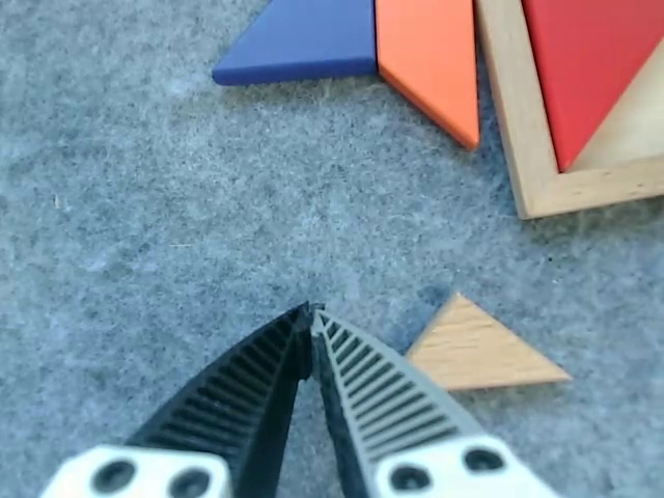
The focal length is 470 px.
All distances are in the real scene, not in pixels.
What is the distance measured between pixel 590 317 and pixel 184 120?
12.2cm

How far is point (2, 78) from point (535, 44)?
0.155m

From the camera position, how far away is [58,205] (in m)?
0.140

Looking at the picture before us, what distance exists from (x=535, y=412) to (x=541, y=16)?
99 millimetres

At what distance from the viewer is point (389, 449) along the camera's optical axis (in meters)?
0.079

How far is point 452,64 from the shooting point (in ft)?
0.390

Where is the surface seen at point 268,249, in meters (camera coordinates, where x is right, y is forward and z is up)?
(-0.018, 0.131, 0.000)

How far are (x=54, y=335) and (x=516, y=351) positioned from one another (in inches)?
5.03

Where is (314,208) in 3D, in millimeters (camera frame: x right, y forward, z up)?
(-5, 129, 11)

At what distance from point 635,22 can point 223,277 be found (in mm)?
123

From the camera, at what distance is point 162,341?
13.3 cm

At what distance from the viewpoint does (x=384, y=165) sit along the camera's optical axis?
128 mm

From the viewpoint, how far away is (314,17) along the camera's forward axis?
0.421 feet

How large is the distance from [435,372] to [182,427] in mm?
61

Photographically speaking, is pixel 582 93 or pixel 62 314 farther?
pixel 62 314

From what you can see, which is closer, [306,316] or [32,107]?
[306,316]

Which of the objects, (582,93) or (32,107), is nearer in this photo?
(582,93)

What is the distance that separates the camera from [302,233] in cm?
12.9

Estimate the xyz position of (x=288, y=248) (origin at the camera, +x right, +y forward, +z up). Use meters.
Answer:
(-0.012, 0.130, 0.000)

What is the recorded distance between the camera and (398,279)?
0.411 feet

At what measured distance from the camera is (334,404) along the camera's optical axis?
9.5 centimetres
